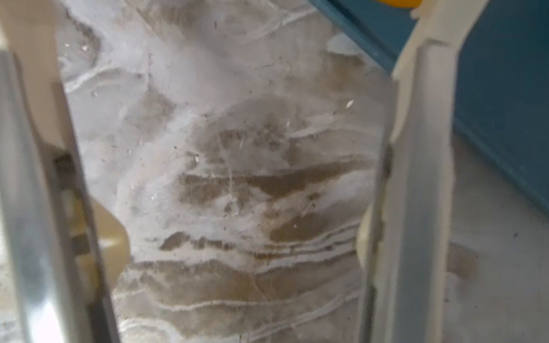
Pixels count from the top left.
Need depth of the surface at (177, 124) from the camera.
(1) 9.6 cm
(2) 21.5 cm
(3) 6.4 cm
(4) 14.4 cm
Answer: (4) 14.4 cm
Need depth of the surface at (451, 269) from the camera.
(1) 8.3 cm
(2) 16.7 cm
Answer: (2) 16.7 cm
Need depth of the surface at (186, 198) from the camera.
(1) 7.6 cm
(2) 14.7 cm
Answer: (2) 14.7 cm
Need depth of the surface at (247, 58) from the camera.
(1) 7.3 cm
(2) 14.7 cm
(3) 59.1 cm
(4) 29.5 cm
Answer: (2) 14.7 cm
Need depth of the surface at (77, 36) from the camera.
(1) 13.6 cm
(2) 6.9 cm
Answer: (1) 13.6 cm
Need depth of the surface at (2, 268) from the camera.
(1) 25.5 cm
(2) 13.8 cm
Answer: (2) 13.8 cm
